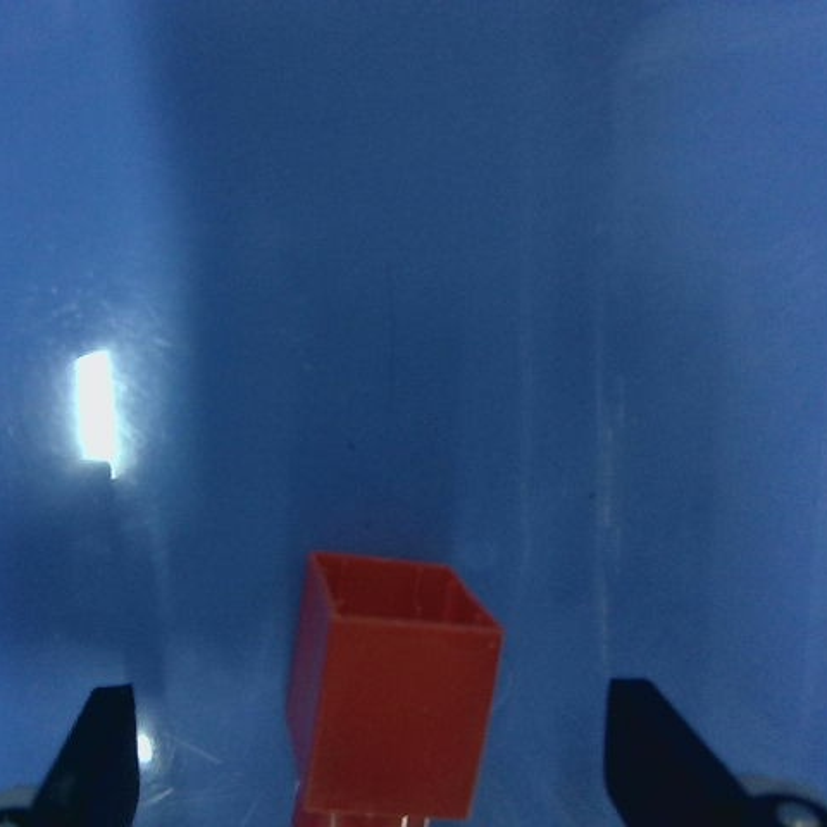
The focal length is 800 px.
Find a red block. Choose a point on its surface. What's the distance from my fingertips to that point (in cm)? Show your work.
Where the fingertips would meet: pixel (366, 703), depth: about 16.0 cm
Red block: pixel (397, 645), depth: about 14.0 cm
Forward = object depth - fingertip depth = 14.0 - 16.0 = -2.0 cm
Right of the fingertips: about 0.4 cm
Down from the fingertips: about -1.8 cm
Total distance = sqrt(forward^2 + right^2 + down^2) = sqrt((-2.0)^2 + 0.4^2 + (-1.8)^2) = 2.7 cm
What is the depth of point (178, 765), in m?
0.17
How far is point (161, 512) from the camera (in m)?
0.16
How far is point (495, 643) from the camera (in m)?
0.14
